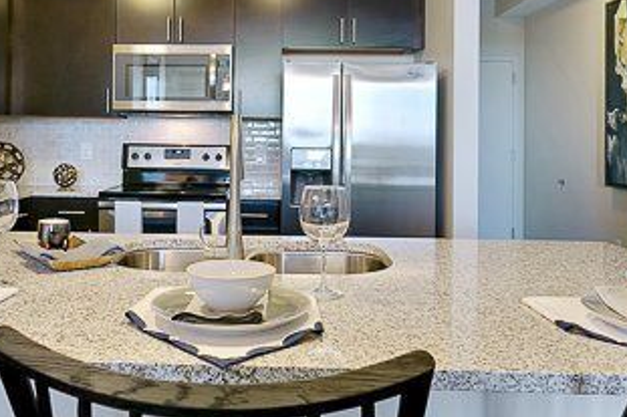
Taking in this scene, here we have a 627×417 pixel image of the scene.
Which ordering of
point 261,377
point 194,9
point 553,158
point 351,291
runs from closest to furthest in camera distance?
1. point 261,377
2. point 351,291
3. point 194,9
4. point 553,158

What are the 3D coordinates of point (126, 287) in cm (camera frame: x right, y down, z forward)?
(-38, 16, 119)

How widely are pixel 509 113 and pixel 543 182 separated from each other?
0.76m

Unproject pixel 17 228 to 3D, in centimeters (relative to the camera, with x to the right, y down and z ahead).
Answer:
(-179, 12, 348)

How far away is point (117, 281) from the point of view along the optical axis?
4.06ft

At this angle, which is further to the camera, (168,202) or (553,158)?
(553,158)

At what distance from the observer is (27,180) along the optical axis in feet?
12.8

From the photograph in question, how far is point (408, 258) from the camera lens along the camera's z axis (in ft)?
5.14

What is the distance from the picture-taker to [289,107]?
319 centimetres

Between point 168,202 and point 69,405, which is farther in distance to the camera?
point 168,202

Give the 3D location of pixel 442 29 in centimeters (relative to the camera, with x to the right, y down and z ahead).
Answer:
(69, -98, 325)

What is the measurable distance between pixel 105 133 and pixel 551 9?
3803 millimetres

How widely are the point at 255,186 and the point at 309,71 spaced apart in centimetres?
93

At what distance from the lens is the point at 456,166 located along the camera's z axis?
311 centimetres

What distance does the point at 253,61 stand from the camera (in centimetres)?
361

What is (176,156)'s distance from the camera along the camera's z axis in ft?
12.8

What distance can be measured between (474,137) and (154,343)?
2.54 m

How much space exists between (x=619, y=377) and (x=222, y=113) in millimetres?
3151

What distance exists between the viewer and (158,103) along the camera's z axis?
3.57 m

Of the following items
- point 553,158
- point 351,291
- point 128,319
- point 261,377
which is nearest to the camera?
point 261,377

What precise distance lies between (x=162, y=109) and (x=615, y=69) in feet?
9.83

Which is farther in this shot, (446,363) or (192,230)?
(192,230)

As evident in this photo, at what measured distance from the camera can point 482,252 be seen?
169cm
